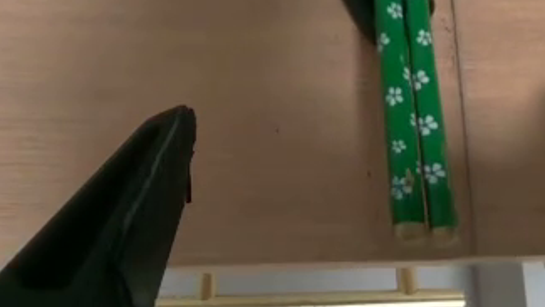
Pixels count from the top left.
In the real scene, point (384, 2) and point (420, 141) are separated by 41 mm, point to point.
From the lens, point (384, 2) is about 148 mm away.
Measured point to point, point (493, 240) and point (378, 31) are 65 mm apart.
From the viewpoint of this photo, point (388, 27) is 146 mm away.
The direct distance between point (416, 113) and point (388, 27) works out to 25 mm.
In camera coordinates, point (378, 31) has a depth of 148 mm.
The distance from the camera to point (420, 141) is 137 mm.
